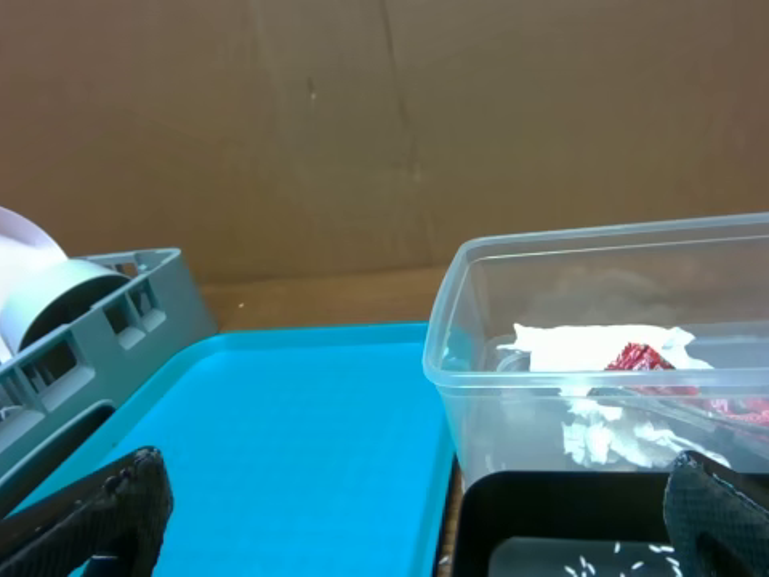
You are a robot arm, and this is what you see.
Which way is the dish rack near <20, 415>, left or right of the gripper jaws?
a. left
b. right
a
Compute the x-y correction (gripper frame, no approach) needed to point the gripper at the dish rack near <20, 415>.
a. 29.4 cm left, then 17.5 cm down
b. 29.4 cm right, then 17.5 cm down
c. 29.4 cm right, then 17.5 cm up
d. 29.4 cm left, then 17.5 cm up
a
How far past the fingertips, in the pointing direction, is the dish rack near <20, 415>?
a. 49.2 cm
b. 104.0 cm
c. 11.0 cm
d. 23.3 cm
d
